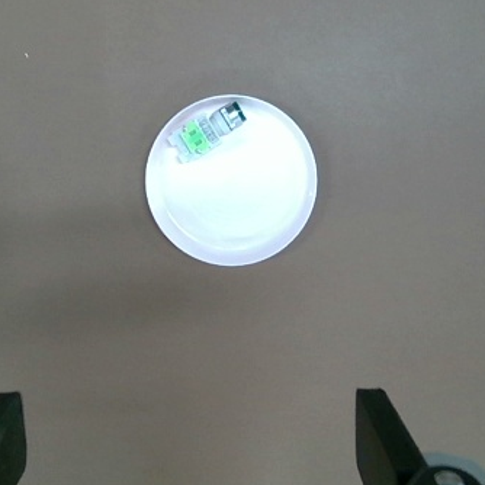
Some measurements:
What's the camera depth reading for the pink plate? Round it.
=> The distance between the lens and the pink plate is 62 cm.
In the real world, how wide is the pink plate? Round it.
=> Edge to edge, the pink plate spans 19 cm.
